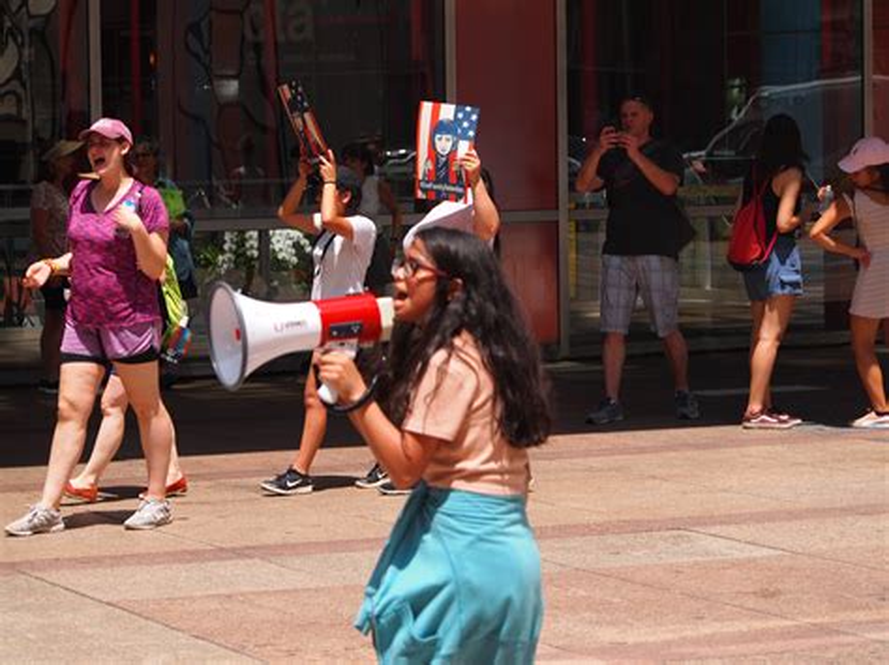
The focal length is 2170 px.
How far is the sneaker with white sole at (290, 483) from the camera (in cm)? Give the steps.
Edge pixels: (260, 485), (311, 479)
True span ≈ 25.5 cm
Span in pixels = √((311 − 260)² + (485 − 479)²) = 51 px
Distance from the camera = focal length × true span ÷ span in pixels = 2170 × 25.5 ÷ 51 = 1085.0 cm
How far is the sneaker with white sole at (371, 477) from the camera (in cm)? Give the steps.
Edge pixels: (356, 487), (380, 466)
True span ≈ 15.9 cm
Span in pixels = √((380 − 356)² + (487 − 466)²) = 32 px
Distance from the camera = focal length × true span ÷ span in pixels = 2170 × 15.9 ÷ 32 = 1078.2 cm
